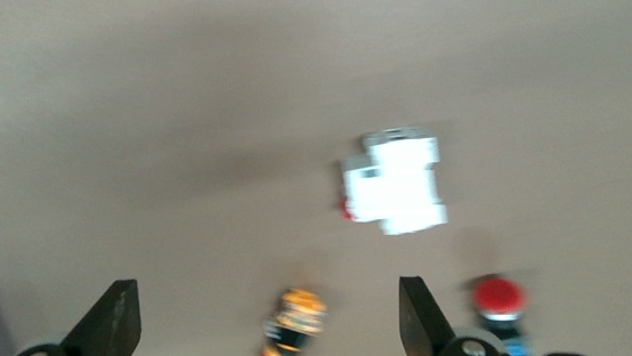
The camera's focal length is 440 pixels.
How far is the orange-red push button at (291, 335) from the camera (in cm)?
39.3
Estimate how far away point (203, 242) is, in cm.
38.8
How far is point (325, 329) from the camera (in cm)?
41.4
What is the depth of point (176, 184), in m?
0.373
